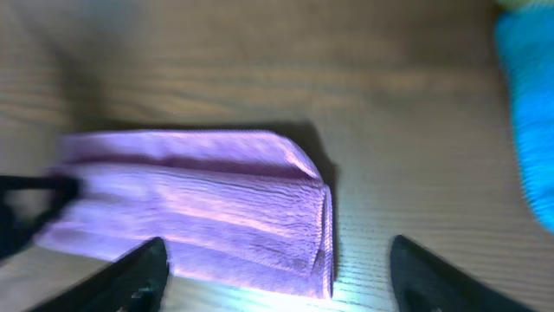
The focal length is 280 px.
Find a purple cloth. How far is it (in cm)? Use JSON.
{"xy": [222, 191], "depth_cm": 23.4}
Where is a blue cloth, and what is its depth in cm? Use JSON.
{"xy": [525, 26], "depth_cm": 15.9}
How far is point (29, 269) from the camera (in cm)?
34.2
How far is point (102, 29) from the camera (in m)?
0.270
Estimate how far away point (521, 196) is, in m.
0.173
